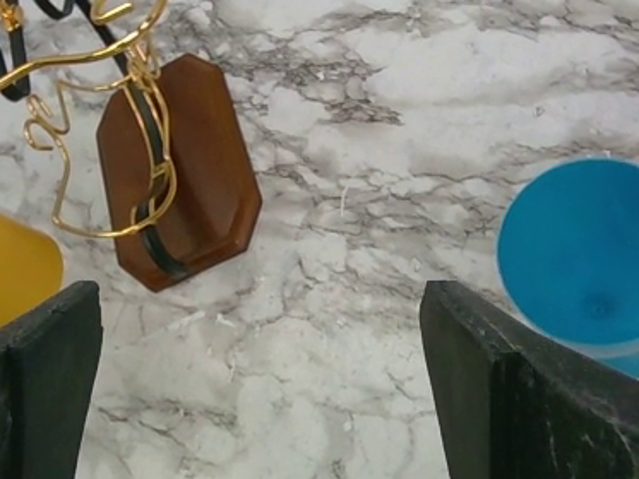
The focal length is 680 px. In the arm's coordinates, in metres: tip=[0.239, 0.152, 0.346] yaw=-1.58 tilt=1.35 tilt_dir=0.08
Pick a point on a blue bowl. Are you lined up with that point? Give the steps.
Blue bowl: pixel (600, 240)
Where the gripper would land if lowered straight down: (478, 443)
Offset right in the image ≈ 0.086 m
Offset up in the image ≈ 0.075 m
Image right, in the arm's axes = (cos(yaw), sin(yaw)) = (cos(-1.58), sin(-1.58)) = (-0.009, -1.000)
Image up, in the arm's axes = (-sin(yaw), cos(yaw)) = (1.000, -0.009)
Move = offset right · image right + offset up · image up = 0.086 · (-0.009, -1.000) + 0.075 · (1.000, -0.009) = (0.074, -0.087) m
New position = tip + move = (0.239, 0.152) + (0.074, -0.087) = (0.313, 0.065) m
Length of the move = √(0.074² + (-0.087)²) = 0.114 m
Lined up (within 0.02 m)? 0.114 ≥ 0.02, so no
